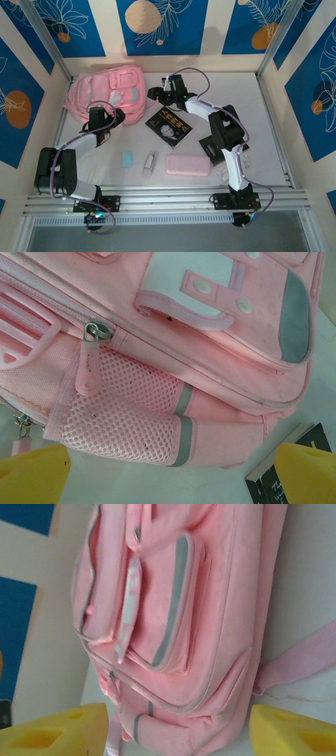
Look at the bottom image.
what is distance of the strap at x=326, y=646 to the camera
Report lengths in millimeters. 162 millimeters.
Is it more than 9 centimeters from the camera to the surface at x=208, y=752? Yes.
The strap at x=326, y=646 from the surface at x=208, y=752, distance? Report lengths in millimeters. 117 millimeters.
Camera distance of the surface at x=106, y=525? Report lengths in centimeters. 35.4 centimeters.
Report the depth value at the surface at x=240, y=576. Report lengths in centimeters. 15.1 centimeters.
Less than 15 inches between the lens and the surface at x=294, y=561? Yes.
